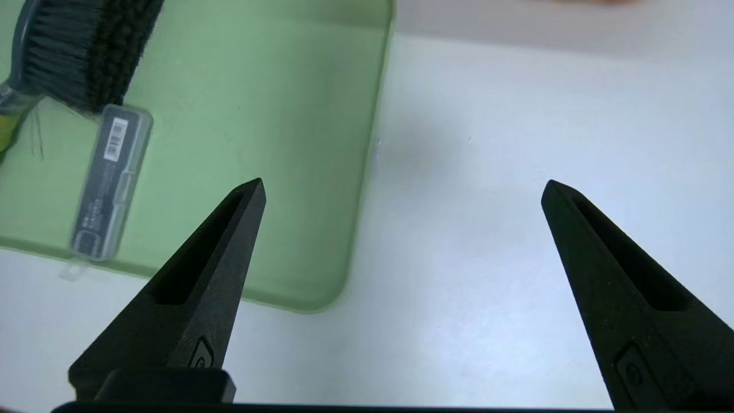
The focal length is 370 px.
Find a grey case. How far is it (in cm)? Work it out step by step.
Position in the image: (108, 183)
Endpoints: (91, 261), (130, 106)
Span in pixels = √((130 − 91)² + (261 − 106)²) = 160 px
Real span ≈ 12.9 cm
Distance = focal length × real span / span in pixels = 370 × 12.9 / 160 = 29.8 cm
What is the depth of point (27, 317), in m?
0.32
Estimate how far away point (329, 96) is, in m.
0.29
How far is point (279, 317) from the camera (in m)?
0.30
